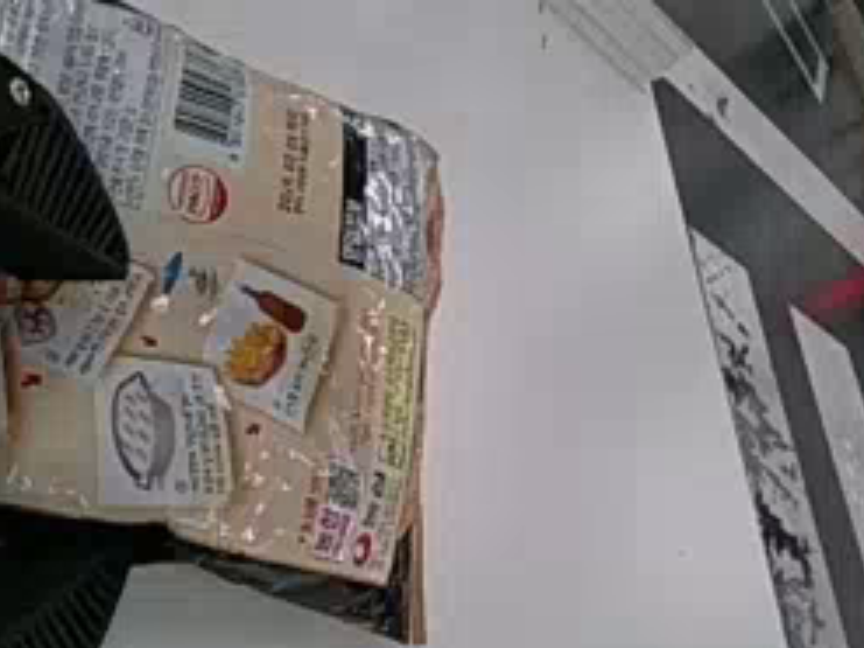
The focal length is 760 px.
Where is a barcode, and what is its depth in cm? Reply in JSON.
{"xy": [215, 78], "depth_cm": 20.4}
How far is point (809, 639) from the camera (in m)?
2.127
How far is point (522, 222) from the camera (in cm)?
39.0
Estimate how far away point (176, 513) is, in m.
0.160
